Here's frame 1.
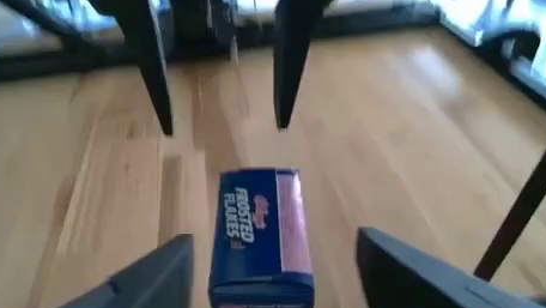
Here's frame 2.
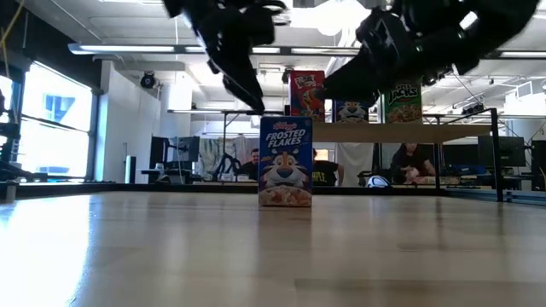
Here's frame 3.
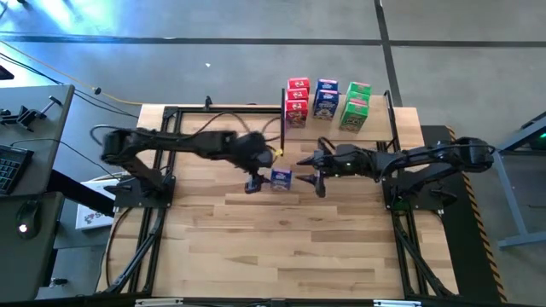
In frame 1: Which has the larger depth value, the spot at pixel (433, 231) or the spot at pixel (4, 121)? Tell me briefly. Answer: That would be the spot at pixel (4, 121).
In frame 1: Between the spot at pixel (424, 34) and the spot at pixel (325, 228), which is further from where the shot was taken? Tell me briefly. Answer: The spot at pixel (424, 34) is the more distant one.
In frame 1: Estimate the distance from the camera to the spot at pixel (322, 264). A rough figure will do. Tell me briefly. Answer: Looks like 0.30 metres.
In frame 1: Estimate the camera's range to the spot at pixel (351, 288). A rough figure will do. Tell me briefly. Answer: The depth is 0.28 metres.
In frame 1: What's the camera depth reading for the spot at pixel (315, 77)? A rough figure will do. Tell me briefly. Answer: Depth: 0.53 metres.
